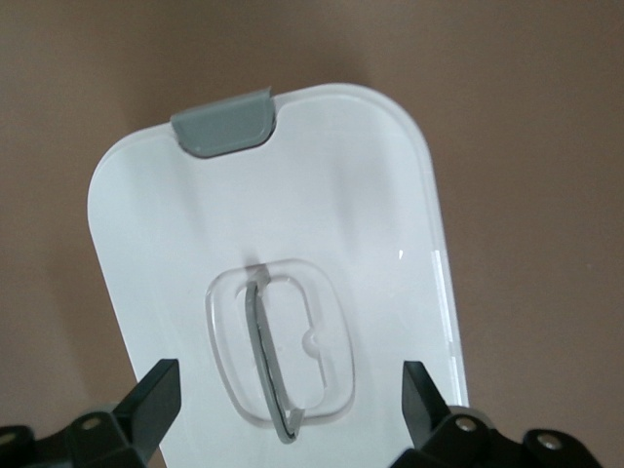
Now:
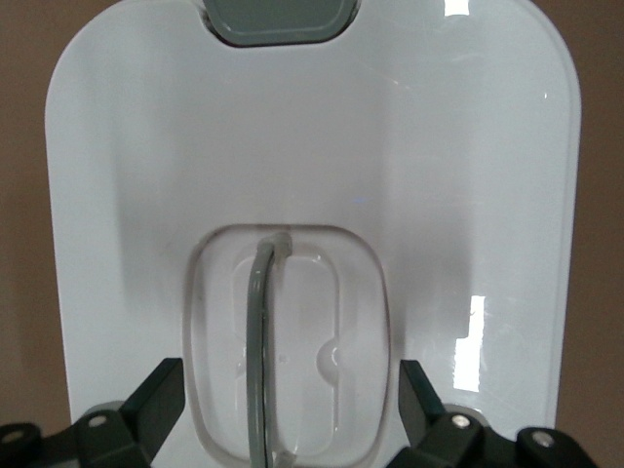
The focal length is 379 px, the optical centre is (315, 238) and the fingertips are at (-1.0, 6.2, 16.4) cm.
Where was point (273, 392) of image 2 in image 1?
[278, 371]
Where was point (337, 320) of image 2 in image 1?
[310, 317]
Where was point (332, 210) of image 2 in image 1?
[290, 249]
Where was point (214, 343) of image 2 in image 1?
[233, 348]
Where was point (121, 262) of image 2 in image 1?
[161, 308]
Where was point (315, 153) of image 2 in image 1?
[271, 215]
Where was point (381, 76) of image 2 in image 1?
[301, 160]
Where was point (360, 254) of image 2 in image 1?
[314, 273]
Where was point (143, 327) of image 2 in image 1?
[185, 346]
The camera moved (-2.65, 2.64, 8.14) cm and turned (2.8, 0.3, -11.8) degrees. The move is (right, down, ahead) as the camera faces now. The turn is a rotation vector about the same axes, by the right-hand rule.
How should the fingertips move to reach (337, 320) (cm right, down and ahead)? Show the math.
Same point in image 1: (310, 317)
Lens distortion: small
With the camera's turn undone = (310, 317) rotated by (-2.8, -0.3, 11.8) degrees = (290, 333)
Disparity in x = 290 − 337 = -47 px
Pixels from centre = 290 − 315 = -25 px
Depth = (focal length × move right − pixels from centre × move ahead) / disparity = (379 × (-2.65) − (-25) × 8.14) / (-47) = (-1004.35 − (-203.5)) / (-47) = -800.85 / (-47) = 17.0 cm
Right of the camera = (x − centre x) × depth / focal length = (337 − 315) × 17.0 / 379 = 1.0 cm
Down from the camera = (y − centre y) × depth / focal length = (320 − 238) × 17.0 / 379 = 3.7 cm
Offset = (right, down, depth) − fingertips = (1.0, 3.7, 17.0) − (-1.0, 6.2, 16.4) = (2.0, -2.5, 0.6) cm
If I closed now, would that point be between the fingertips? no
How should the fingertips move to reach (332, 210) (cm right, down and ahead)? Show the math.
Same point in image 1: (290, 249)
Lens distortion: small
With the camera's turn undone = (290, 249) rotated by (-2.8, -0.3, 11.8) degrees = (284, 262)
Disparity in y = 262 − 210 = 52 px
Pixels from centre = 262 − 238 = 24 px
Depth = (focal length × move down − pixels from centre × move ahead) / disparity = (379 × 2.64 − 24 × 8.14) / 52 = (1000.56 − 195.36) / 52 = 805.2 / 52 = 15.5 cm
Right of the camera = (x − centre x) × depth / focal length = (332 − 315) × 15.5 / 379 = 0.7 cm
Down from the camera = (y − centre y) × depth / focal length = (210 − 238) × 15.5 / 379 = -1.1 cm
Offset = (right, down, depth) − fingertips = (0.7, -1.1, 15.5) − (-1.0, 6.2, 16.4) = (1.7, -7.3, -0.9) cm
If I closed now, would that point be between the fingertips? no
